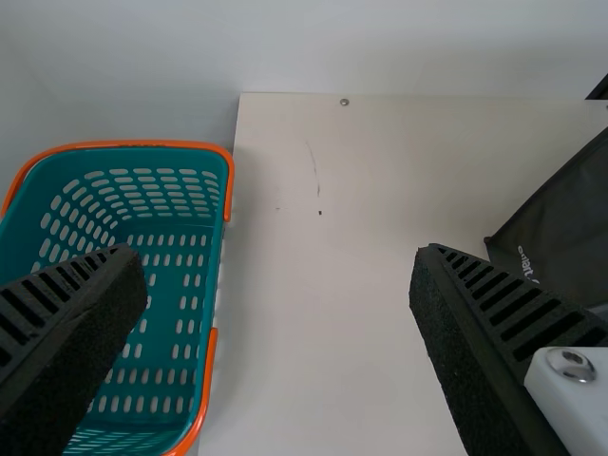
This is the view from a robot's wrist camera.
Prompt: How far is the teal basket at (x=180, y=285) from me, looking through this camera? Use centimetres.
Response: 58.2 centimetres

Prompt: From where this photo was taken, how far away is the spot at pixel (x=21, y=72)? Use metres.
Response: 0.547 metres

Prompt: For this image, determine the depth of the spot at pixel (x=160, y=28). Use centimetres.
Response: 50.9 centimetres

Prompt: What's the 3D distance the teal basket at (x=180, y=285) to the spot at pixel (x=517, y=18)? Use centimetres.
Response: 61.5 centimetres

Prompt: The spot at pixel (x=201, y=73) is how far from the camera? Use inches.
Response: 22.6 inches

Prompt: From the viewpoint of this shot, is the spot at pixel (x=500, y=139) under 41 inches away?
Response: Yep

